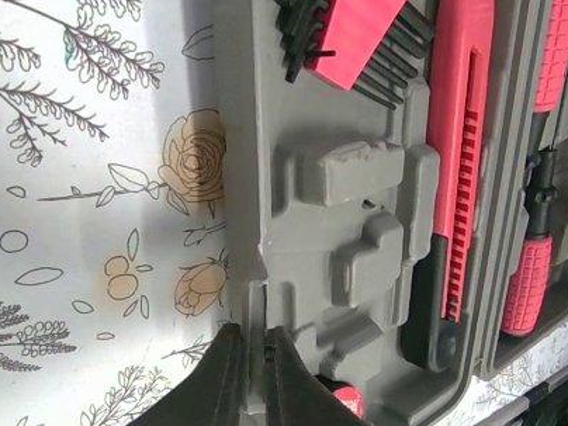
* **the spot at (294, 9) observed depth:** 150 mm
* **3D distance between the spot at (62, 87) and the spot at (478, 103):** 143 mm
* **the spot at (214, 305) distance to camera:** 169 mm
